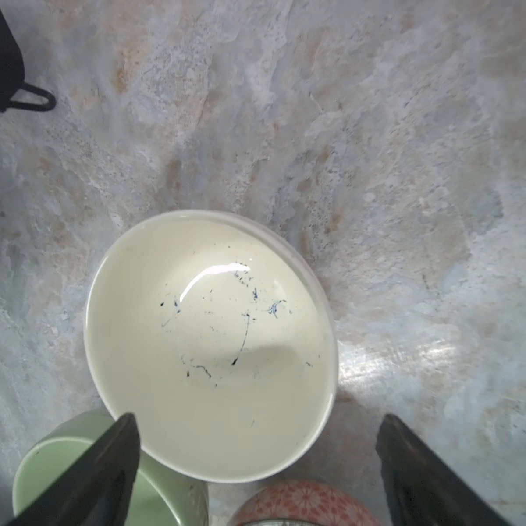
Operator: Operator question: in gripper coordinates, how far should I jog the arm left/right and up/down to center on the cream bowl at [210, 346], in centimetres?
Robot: 3.3 to the left, 3.3 down
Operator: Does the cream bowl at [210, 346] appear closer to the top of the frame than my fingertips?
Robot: yes
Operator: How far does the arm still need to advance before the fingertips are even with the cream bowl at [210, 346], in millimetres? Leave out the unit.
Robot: 75
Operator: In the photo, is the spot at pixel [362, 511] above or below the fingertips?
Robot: below
